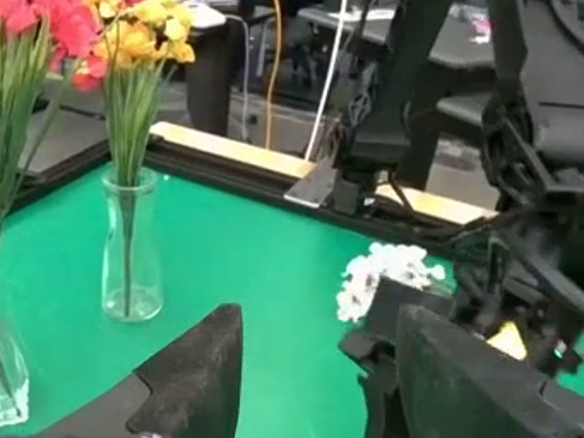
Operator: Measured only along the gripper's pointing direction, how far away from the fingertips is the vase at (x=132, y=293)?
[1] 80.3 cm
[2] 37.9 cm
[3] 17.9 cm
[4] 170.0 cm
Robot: 2
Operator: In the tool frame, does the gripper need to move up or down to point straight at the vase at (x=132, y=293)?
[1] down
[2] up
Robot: 1
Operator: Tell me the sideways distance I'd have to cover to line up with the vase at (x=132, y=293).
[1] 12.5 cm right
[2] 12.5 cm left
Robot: 2
